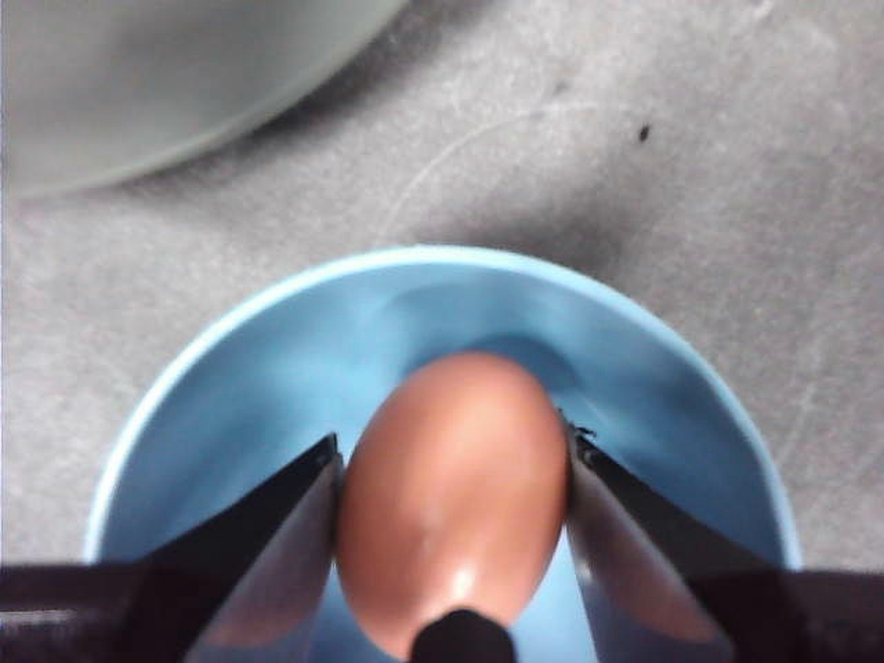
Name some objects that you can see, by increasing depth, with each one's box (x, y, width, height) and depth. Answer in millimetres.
gray bowl: [3, 0, 402, 196], 99 mm
blue bowl: [86, 246, 714, 417], 126 mm

